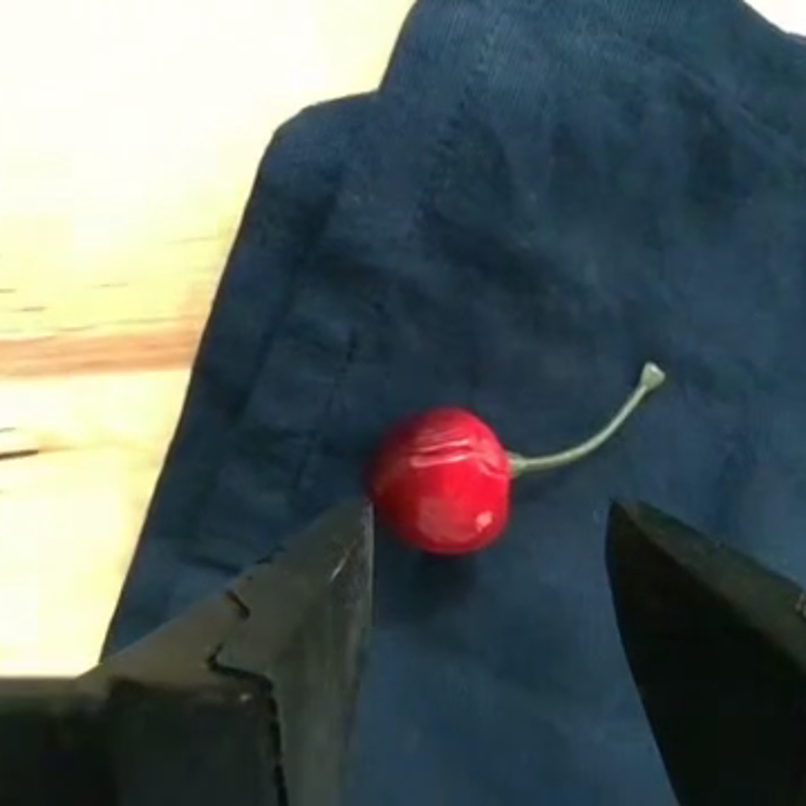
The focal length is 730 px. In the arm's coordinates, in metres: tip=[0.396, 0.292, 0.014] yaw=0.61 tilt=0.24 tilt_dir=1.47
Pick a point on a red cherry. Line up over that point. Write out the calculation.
Red cherry: at (437, 475)
Where the gripper would land: (499, 530)
Offset right in the picture ≈ -0.010 m
Offset up in the picture ≈ 0.009 m
Picture right, in the arm's axes = (cos(yaw), sin(yaw)) = (cos(0.61), sin(0.61)) = (0.820, 0.573)
Picture up, in the arm's axes = (-sin(yaw), cos(yaw)) = (-0.573, 0.820)
Move = offset right × picture right + offset up × picture up = -0.010 × (0.820, 0.573) + 0.009 × (-0.573, 0.820) = (-0.013, 0.002) m
Goal = tip + move = (0.396, 0.292) + (-0.013, 0.002) = (0.383, 0.294) m
Distance to move = √((-0.013)² + 0.002²) = 0.013 m
Lined up before the move (within 0.02 m)? 0.013 < 0.02, so yes
